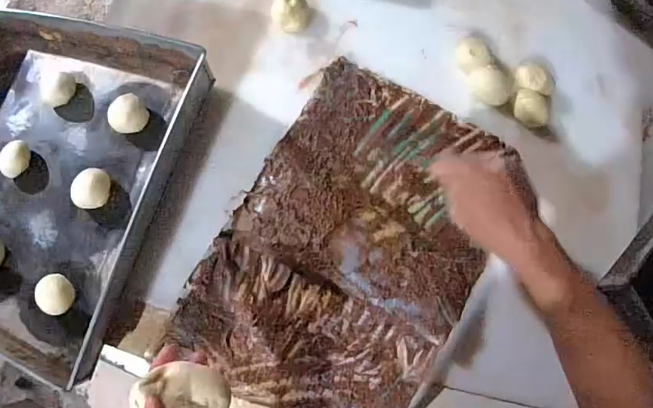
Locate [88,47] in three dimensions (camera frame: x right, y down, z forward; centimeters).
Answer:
(-31.5, -22.4, 57.2)

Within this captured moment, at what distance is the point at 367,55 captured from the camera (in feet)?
1.939

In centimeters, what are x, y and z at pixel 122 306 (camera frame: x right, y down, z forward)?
(-23.3, 11.5, 50.3)

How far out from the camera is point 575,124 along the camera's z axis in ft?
1.955

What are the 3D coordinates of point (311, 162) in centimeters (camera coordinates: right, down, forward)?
(-1.6, -4.7, 53.4)

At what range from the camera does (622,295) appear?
1.286ft

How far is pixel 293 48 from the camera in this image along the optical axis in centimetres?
58.6

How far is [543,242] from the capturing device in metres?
0.409

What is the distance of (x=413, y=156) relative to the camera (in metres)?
0.558

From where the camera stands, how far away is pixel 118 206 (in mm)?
531

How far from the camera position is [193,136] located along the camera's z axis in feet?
1.780

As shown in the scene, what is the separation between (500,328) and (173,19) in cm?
57.6

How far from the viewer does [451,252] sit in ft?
1.705
